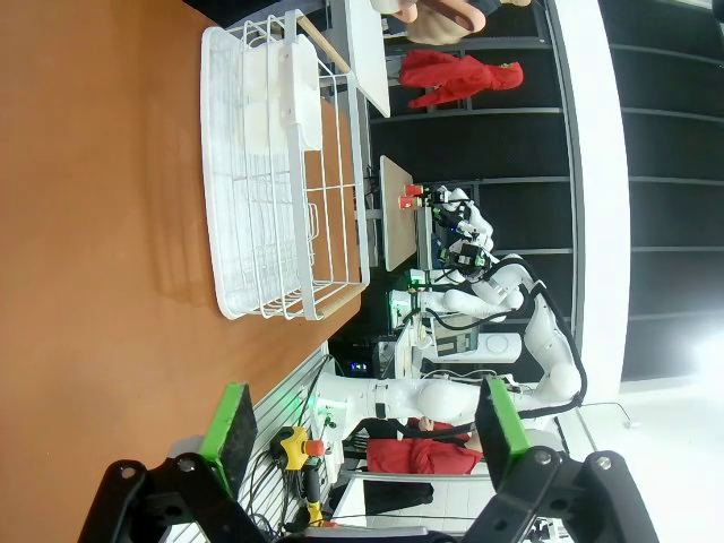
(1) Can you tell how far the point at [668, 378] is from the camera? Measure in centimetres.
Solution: Approximately 392.0 cm.
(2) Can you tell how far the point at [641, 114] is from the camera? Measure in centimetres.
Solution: Approximately 360.3 cm.
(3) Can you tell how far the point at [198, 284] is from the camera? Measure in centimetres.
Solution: Approximately 48.9 cm.
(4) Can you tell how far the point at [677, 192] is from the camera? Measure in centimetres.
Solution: Approximately 362.3 cm.
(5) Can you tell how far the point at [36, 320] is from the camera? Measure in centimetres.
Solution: Approximately 25.8 cm.
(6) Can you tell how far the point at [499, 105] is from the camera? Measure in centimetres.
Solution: Approximately 430.4 cm.
